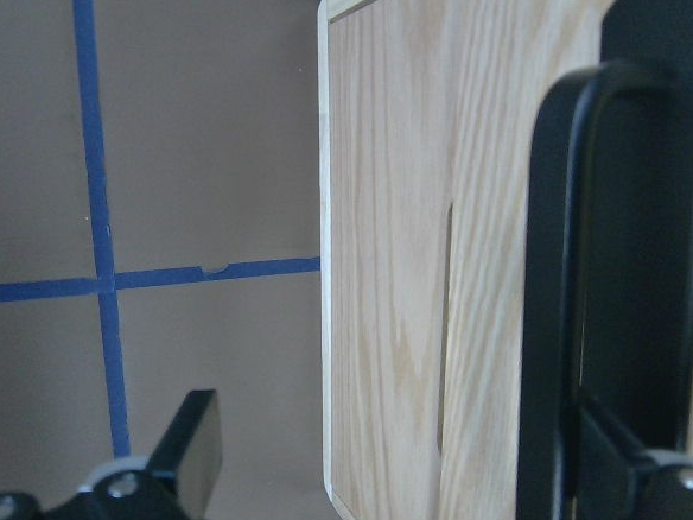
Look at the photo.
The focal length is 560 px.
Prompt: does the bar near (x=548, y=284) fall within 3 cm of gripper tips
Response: No.

